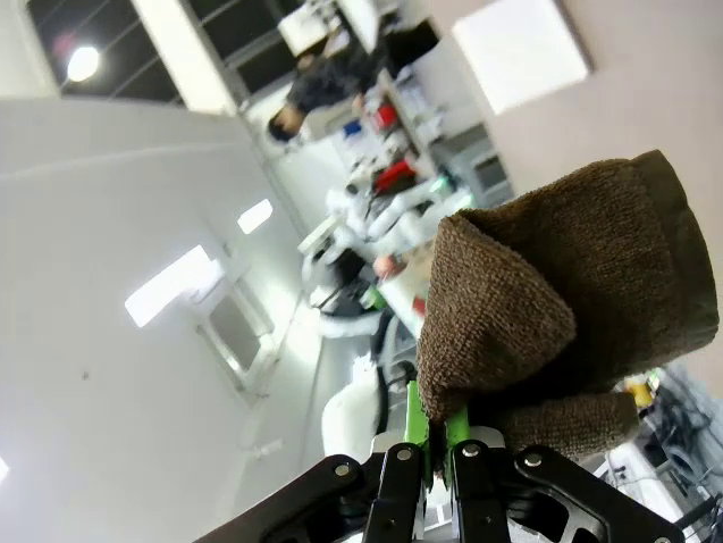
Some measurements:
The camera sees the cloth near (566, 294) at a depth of 0.12 metres.
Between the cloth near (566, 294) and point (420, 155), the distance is 2.05 metres.
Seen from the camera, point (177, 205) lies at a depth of 3.02 metres.
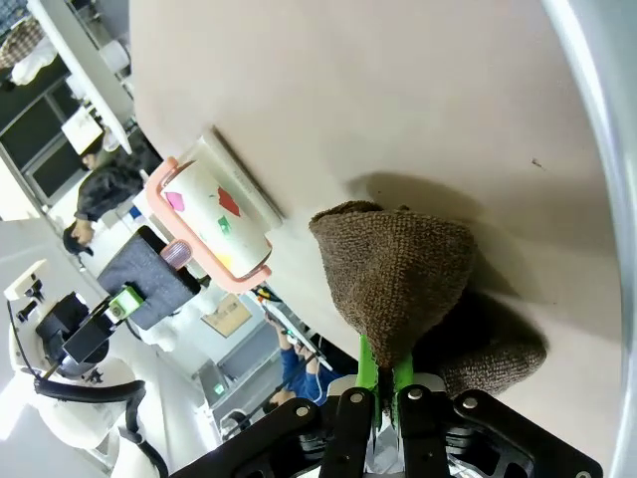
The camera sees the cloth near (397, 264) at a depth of 0.12 metres.
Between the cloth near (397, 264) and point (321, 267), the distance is 0.23 metres.
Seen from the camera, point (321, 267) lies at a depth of 0.35 metres.
